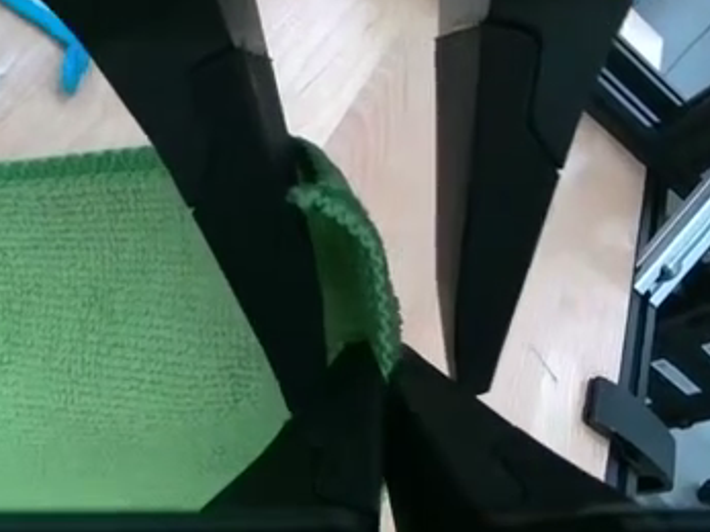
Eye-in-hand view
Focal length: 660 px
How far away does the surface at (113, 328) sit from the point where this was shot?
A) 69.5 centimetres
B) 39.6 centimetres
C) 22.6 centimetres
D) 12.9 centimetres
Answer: D
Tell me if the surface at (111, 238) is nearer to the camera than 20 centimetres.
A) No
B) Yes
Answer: B
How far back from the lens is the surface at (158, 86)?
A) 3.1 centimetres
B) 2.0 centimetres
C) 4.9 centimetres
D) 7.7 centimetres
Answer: D
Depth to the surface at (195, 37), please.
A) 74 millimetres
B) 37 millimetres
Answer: A
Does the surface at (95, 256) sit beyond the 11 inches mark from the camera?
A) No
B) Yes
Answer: A
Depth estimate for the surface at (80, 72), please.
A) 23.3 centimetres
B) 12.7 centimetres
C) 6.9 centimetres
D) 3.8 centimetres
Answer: A
